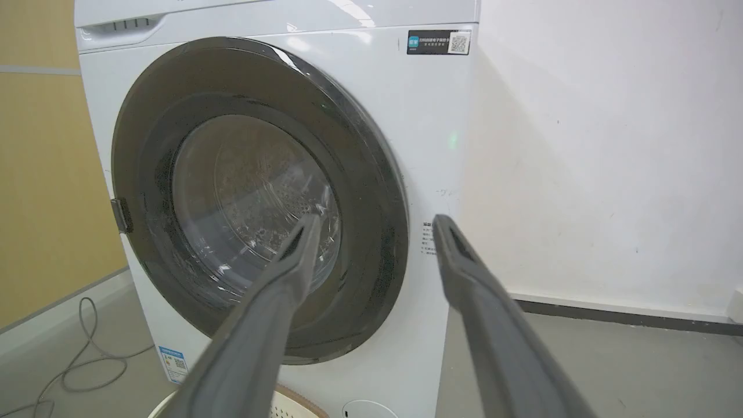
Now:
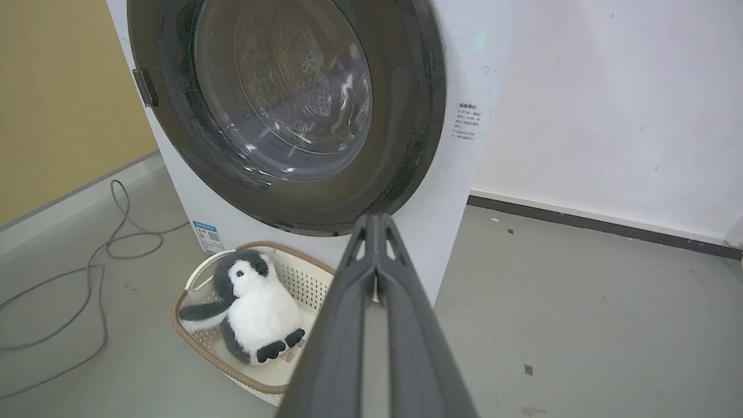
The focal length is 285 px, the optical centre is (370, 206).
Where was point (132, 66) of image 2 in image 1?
[111, 196]
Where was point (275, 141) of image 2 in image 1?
[251, 258]
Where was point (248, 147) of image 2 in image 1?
[222, 268]
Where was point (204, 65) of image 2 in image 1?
[182, 194]
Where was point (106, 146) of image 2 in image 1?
[83, 262]
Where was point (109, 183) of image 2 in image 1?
[79, 301]
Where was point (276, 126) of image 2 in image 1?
[252, 244]
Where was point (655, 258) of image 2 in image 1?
[663, 345]
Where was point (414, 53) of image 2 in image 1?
[373, 184]
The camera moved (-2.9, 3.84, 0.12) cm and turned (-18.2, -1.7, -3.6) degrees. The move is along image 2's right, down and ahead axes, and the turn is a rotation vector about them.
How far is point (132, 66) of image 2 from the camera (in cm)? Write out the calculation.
In image 1: (111, 196)
Lens distortion: too large to triangulate
Depth ≈ 46.7 cm
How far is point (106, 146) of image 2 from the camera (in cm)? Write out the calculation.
In image 1: (83, 262)
Lens distortion: too large to triangulate
Depth ≈ 94.5 cm
